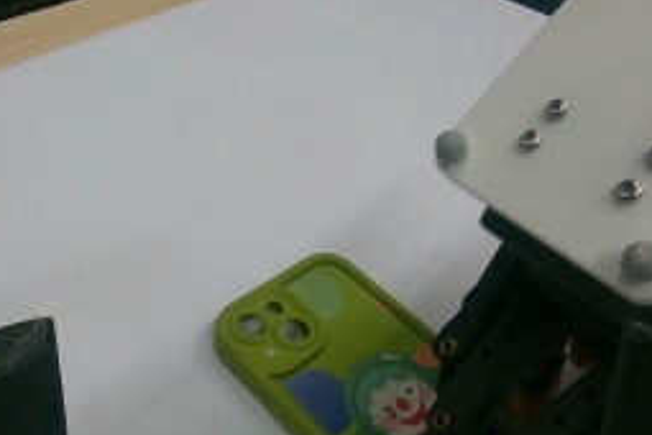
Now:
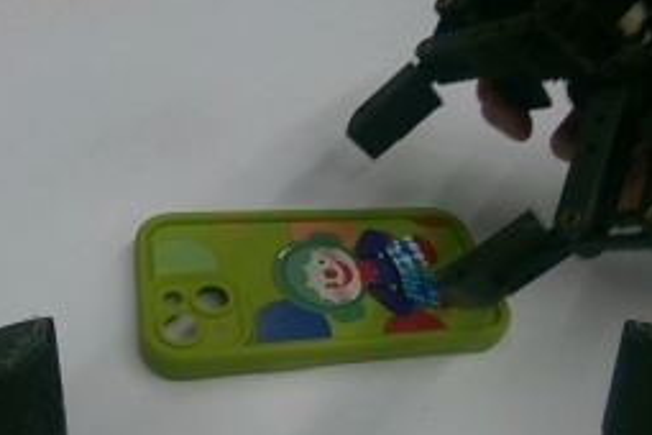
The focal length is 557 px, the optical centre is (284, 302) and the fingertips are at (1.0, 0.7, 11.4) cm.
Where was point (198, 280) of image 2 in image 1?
[304, 314]
